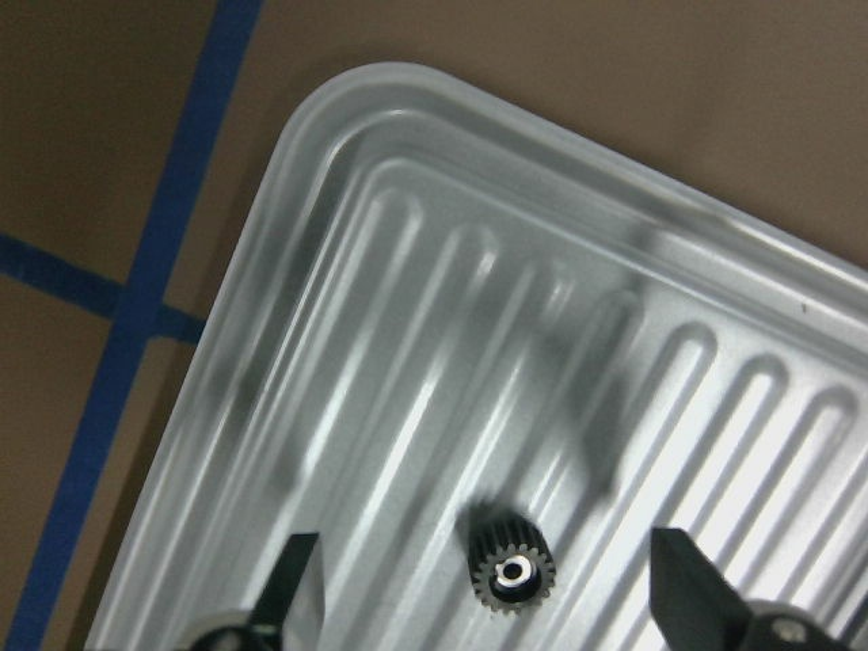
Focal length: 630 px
As shown by the wrist cam, the gripper reaches the ribbed metal tray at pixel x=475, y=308 in aim by moving up.
The thin black gear is located 0.3 inches from the end effector's fingertips.
The distance from the camera to the ribbed metal tray comes out to 6.2 inches.
